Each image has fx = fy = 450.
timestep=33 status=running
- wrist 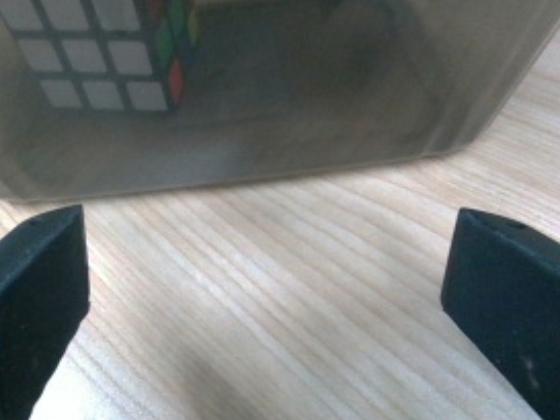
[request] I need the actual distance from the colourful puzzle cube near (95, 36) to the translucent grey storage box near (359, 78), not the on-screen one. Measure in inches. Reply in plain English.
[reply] My estimate is 2.8 inches.
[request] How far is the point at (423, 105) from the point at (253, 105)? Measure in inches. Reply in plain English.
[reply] Approximately 2.1 inches.
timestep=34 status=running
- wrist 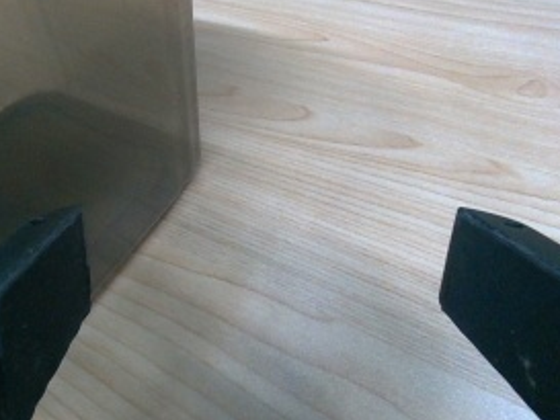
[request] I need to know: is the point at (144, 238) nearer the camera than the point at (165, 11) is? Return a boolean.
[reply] False
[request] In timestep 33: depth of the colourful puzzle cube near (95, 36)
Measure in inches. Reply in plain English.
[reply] The colourful puzzle cube near (95, 36) sits about 4.0 inches away.
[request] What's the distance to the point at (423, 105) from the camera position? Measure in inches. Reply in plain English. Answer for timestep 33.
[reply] Its depth is about 5.7 inches.
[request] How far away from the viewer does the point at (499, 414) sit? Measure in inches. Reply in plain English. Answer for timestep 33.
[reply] Looks like 4.8 inches.
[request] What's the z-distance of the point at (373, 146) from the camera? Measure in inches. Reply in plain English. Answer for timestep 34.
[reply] I'd estimate 8.0 inches.
